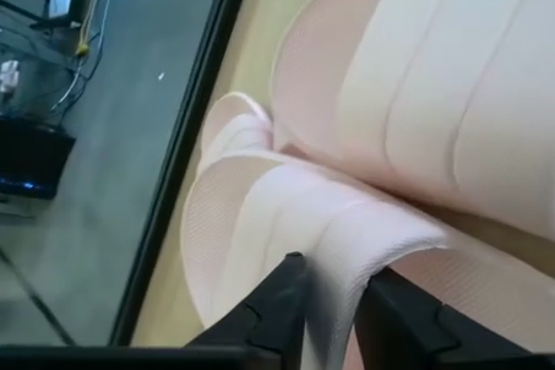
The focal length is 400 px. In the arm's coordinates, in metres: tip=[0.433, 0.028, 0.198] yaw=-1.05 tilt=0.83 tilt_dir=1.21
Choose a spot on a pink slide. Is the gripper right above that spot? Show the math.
Pink slide: at (298, 245)
Going straight down, the gripper lands at: (325, 276)
Error right in the picture ~ -0.008 m
Error up in the picture ~ 0.009 m
Picture right, in the arm's axes = (cos(yaw), sin(yaw)) = (cos(-1.05), sin(-1.05)) = (0.498, -0.867)
Picture up, in the arm's axes = (-sin(yaw), cos(yaw)) = (0.867, 0.498)
Move = error right * picture right + error up * picture up = -0.008 * (0.498, -0.867) + 0.009 * (0.867, 0.498) = (0.004, 0.011) m
Target = tip + move = (0.433, 0.028) + (0.004, 0.011) = (0.437, 0.039) m
Length of the move = sqrt(0.004**2 + 0.011**2) = 0.012 m
Lined up (within 0.02 m)? 0.012 < 0.02, so yes
